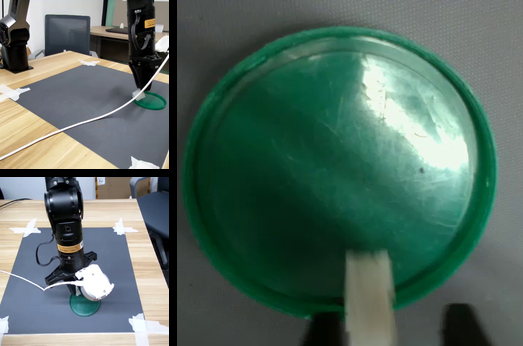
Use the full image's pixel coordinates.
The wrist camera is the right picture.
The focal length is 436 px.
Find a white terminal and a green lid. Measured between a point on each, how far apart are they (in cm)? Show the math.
White terminal: pixel (369, 293), depth ≈ 11.8 cm
Green lid: pixel (286, 179), depth ≈ 12.7 cm
Gap across the image ≈ 3.9 cm
Depth gap = 12.7 − 11.8 = 0.9 cm
Straight-line distance = √(gap across the image² + depth gap²) = √(3.9² + 0.9²) = 4.0 cm
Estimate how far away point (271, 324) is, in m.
0.147
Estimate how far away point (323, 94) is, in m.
0.121
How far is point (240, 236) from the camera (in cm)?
13.1
